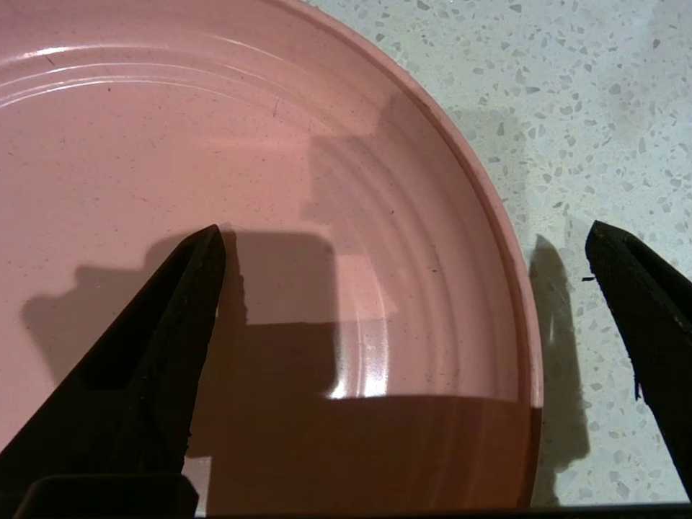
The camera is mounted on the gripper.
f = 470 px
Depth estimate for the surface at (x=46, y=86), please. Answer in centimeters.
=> 14.4 cm
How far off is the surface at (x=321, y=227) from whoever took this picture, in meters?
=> 0.134 m
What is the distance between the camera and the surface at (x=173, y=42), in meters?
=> 0.140 m
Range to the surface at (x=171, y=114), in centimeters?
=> 14.1 cm
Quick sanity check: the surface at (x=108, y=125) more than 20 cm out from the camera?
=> no
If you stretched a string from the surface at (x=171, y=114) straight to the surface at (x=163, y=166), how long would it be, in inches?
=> 0.6 in
